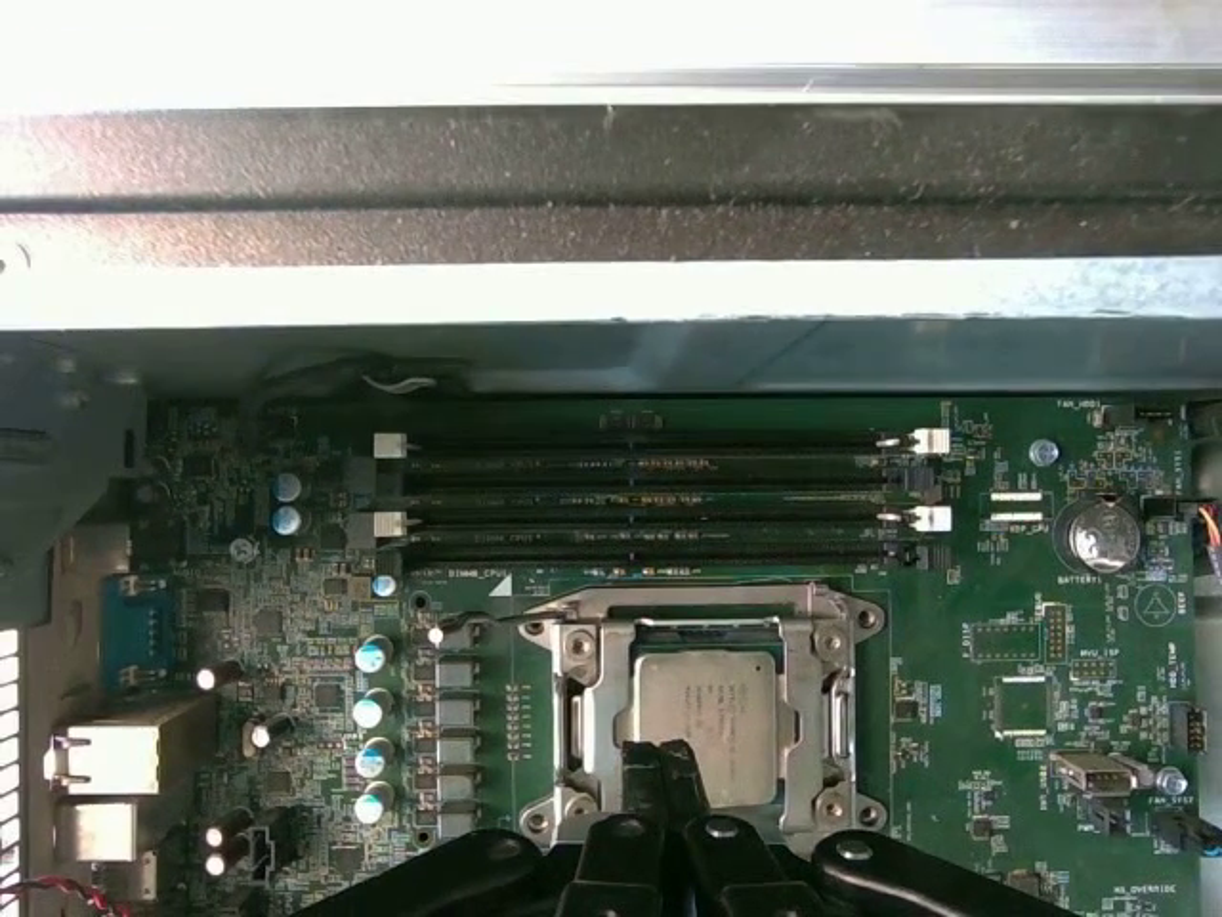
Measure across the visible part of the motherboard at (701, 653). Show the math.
Physical size ≈ 30.4 cm
Endpoints: (102, 652), (1192, 655)
Size in pixels = √((1192 - 102)² + (655 - 652)²) = 1090 px
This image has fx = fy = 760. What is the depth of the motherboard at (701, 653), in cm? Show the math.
Depth = focal length · physical size / size in pixels = 760 · 30.4 / 1090 = 21.2 cm
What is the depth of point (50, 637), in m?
0.182
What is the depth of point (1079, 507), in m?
0.211
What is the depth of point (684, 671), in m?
0.204
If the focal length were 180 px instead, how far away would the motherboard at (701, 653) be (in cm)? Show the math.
Depth = focal length · physical size / size in pixels = 180 · 30.4 / 1090 = 5.0 cm
